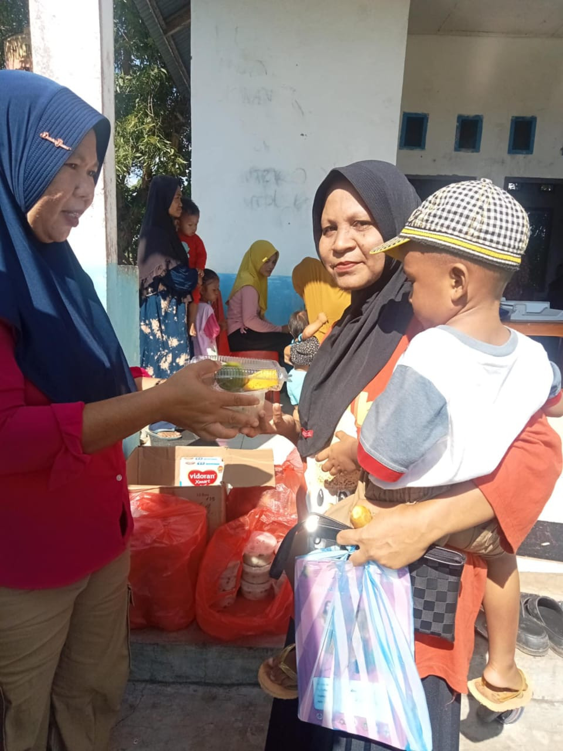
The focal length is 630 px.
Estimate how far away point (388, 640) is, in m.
0.825
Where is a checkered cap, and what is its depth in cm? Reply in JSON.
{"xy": [469, 224], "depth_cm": 81.5}
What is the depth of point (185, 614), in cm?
135.9
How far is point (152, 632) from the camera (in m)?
1.360
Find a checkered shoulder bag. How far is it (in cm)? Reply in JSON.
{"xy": [436, 591], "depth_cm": 86.0}
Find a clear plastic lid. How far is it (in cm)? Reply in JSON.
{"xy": [246, 374], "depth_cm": 117.2}
